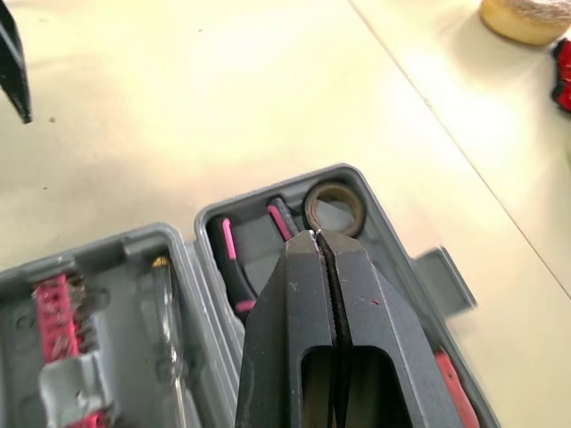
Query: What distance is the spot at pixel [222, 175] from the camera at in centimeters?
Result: ~24.4 cm.
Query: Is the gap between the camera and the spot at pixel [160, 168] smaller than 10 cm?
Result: No.
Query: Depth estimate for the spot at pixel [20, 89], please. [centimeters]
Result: ~14.6 cm.
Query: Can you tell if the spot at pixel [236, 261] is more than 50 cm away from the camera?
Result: No.
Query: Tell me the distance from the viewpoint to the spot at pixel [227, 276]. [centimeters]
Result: ~20.1 cm.
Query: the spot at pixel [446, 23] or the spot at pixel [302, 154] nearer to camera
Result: The spot at pixel [302, 154].
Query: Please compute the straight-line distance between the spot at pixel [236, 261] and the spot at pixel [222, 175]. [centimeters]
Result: ~6.9 cm.
